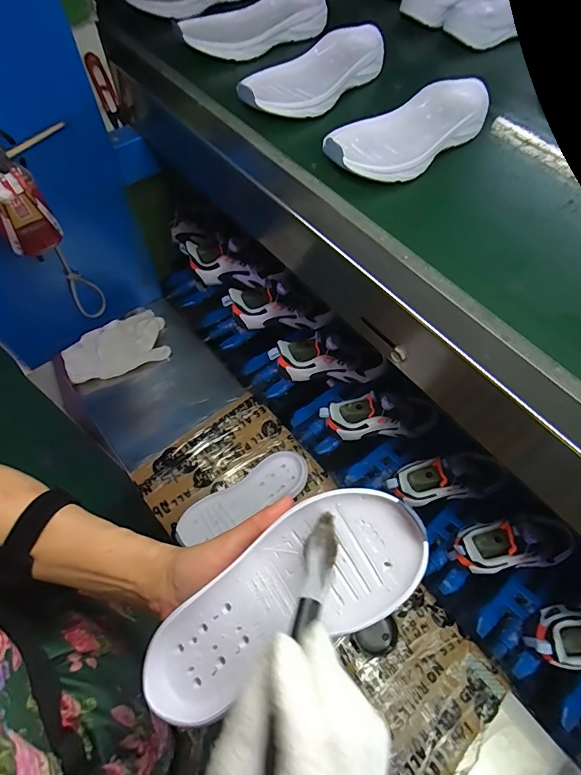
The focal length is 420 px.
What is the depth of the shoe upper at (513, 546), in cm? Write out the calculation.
Endpoints: (451, 553), (574, 537)
Actual size ~ 18.4 cm
Size in pixels = sqrt((574 - 451)**2 + (553 - 537)**2) = 124 px
Depth = focal length * actual size / size in pixels = 420 * 18.4 / 124 = 62.3 cm
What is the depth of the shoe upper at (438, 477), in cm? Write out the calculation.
Endpoints: (387, 489), (503, 470)
Actual size ~ 18.6 cm
Size in pixels = sqrt((503 - 387)**2 + (489 - 470)**2) = 118 px
Depth = focal length * actual size / size in pixels = 420 * 18.6 / 118 = 66.2 cm
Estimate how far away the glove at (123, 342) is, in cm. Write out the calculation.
Endpoints: (63, 364), (164, 328)
Actual size ~ 19.1 cm
Size in pixels = sqrt((164 - 63)**2 + (364 - 328)**2) = 107 px
Depth = focal length * actual size / size in pixels = 420 * 19.1 / 107 = 75.0 cm
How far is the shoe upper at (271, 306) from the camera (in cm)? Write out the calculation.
Endpoints: (231, 309), (330, 310)
Actual size ~ 19.1 cm
Size in pixels = sqrt((330 - 231)**2 + (310 - 309)**2) = 99 px
Depth = focal length * actual size / size in pixels = 420 * 19.1 / 99 = 81.0 cm
